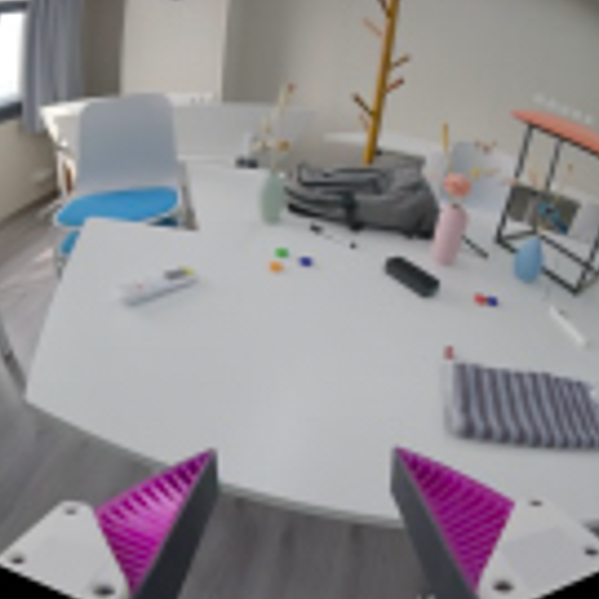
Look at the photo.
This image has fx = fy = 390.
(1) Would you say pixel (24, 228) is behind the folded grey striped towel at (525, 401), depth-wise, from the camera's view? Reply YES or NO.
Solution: YES
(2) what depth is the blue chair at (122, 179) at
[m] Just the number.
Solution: 1.4
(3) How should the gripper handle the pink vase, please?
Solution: Please grip it gently around its body, keep it upright and avoid knocking the flower on top.
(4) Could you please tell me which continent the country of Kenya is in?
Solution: Kenya is in Africa.
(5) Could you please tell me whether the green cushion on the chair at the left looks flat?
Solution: The seat of the chair at the left is actually blue rather than green.
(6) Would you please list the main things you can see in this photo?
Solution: I can see a white table, a chair, a grey bag, some vases, a dark case, a striped cloth, a wooden stand, a black-framed rack and small colourful pieces.
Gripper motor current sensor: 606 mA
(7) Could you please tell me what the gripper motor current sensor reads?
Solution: The gripper motor current sensor reads 606 mA.
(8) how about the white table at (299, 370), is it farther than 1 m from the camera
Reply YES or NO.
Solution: NO
